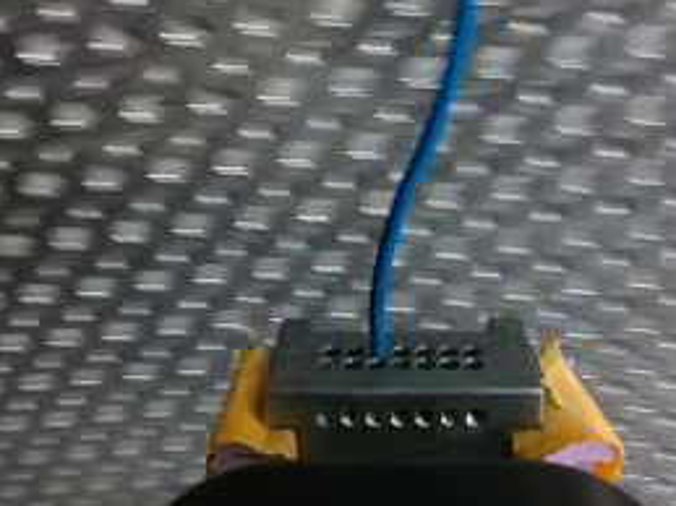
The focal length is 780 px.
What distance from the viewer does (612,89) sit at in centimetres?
21.3

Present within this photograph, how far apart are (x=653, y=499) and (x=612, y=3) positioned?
0.21m

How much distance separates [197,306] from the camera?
27.0 centimetres

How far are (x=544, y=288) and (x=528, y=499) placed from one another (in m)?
0.18

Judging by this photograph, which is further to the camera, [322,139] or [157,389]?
[157,389]

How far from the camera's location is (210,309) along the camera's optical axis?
0.27 metres

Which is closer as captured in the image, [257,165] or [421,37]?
[421,37]

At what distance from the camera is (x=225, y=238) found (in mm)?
252

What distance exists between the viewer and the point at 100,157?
23.7cm

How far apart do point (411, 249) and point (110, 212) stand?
0.309 ft

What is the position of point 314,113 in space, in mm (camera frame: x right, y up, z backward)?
(-7, 40, -224)

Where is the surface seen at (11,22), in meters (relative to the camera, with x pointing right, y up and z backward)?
(-0.085, 0.060, -0.214)

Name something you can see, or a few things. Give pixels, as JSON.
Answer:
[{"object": "blue cable", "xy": [413, 181]}]

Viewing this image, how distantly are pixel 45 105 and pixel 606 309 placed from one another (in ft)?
0.61

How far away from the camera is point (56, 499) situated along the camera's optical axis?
341 millimetres

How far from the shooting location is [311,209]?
0.24m

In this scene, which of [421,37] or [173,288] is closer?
[421,37]

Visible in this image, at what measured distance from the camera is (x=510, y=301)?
0.852 feet
